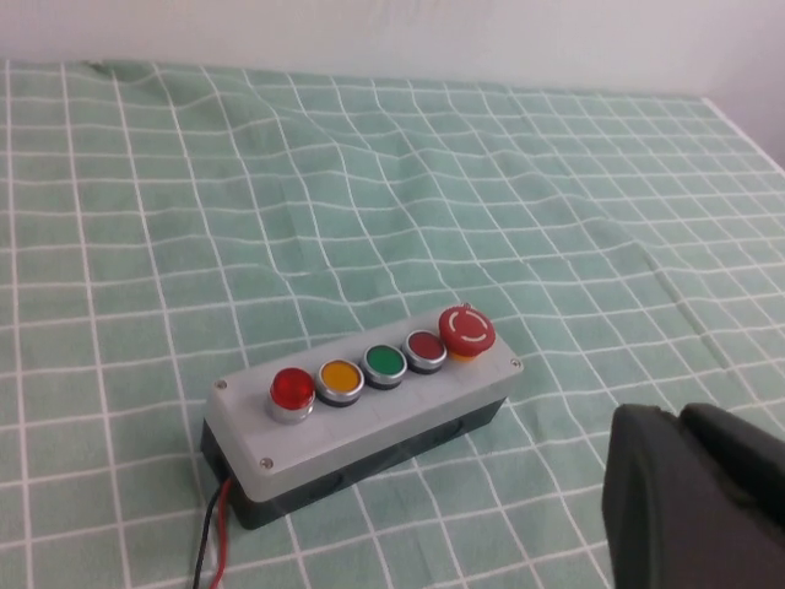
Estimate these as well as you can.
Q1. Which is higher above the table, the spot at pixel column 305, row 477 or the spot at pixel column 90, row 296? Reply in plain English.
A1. It's the spot at pixel column 305, row 477.

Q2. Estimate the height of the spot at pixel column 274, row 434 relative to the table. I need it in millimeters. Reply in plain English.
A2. It's 63 mm up.

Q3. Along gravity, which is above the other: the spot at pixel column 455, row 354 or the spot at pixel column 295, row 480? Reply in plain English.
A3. The spot at pixel column 455, row 354 is higher.

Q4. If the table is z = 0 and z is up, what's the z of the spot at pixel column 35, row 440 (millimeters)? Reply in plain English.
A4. It's 0 mm up.

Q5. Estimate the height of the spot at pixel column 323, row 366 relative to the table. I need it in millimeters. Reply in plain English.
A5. Its height is 75 mm.

